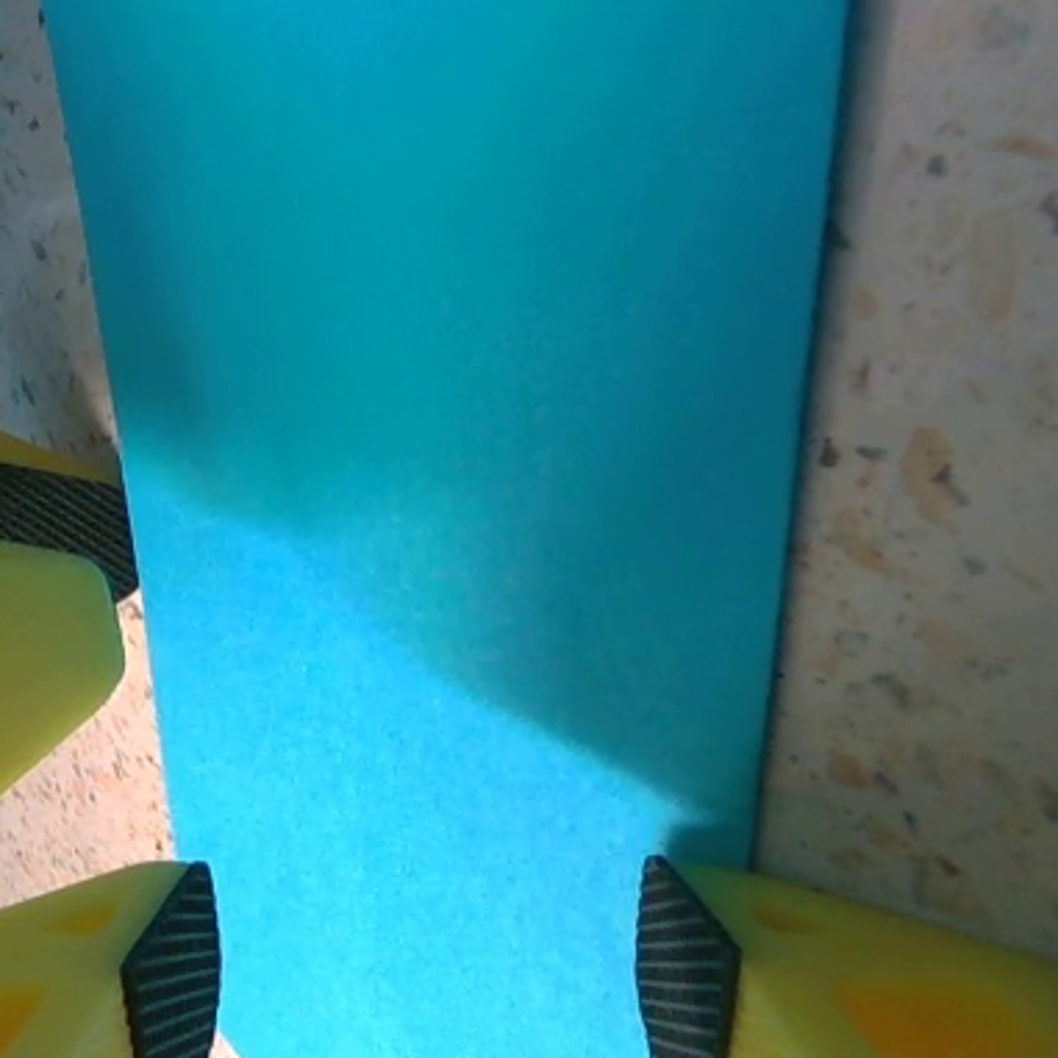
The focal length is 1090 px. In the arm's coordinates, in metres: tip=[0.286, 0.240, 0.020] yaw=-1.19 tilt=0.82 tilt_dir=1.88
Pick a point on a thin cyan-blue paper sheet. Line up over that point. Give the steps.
Thin cyan-blue paper sheet: at (451, 123)
Spot straight below the gripper: (554, 829)
Gap right in the picture ≈ -0.012 m
Gap up in the picture ≈ 0.063 m
Picture right, in the arm's axes = (cos(yaw), sin(yaw)) = (cos(-1.19), sin(-1.19)) = (0.372, -0.928)
Picture up, in the arm's axes = (-sin(yaw), cos(yaw)) = (0.928, 0.372)
Move = gap right · picture right + gap up · picture up = -0.012 · (0.372, -0.928) + 0.063 · (0.928, 0.372) = (0.054, 0.035) m
Goal = tip + move = (0.286, 0.240) + (0.054, 0.035) = (0.340, 0.275) m
Distance to move = √(0.054² + 0.035²) = 0.064 m
Lined up already (within 0.02 m)? 0.064 ≥ 0.02, so no
